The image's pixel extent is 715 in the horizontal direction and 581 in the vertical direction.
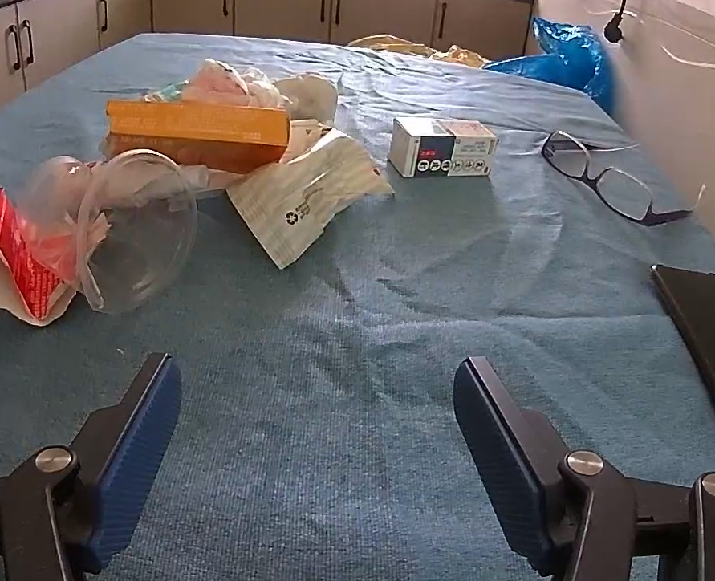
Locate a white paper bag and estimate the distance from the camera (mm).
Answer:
(305, 201), 260 mm

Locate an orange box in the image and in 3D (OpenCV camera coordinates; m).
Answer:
[197,136], at (-0.085, -0.082, 0.243)

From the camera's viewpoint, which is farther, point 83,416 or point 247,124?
point 247,124

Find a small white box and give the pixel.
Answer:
(442, 148)

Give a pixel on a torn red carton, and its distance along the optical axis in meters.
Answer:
(16, 257), 0.184 meters

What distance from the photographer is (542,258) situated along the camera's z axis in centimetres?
29.7

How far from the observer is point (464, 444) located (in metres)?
0.189

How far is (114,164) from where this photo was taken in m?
0.246

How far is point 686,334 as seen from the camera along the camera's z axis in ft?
0.810

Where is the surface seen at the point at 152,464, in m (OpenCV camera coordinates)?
(-0.041, 0.037, 0.091)

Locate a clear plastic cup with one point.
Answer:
[140, 231]

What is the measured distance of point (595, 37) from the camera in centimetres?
87.2

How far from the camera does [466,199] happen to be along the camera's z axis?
1.127 ft

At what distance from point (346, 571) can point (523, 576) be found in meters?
0.062

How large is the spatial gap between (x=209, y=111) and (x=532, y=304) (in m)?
0.209

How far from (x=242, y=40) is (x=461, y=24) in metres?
1.161

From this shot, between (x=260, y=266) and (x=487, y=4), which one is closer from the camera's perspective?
(x=260, y=266)

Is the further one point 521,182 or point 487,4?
point 487,4

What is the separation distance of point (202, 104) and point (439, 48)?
1561 millimetres

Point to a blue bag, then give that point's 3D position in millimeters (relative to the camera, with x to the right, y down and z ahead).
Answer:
[566,59], at (445, -461, 872)

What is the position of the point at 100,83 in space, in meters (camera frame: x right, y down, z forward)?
(-0.283, -0.224, 0.454)

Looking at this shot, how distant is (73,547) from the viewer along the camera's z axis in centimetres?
5.7

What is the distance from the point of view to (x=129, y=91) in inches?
17.43
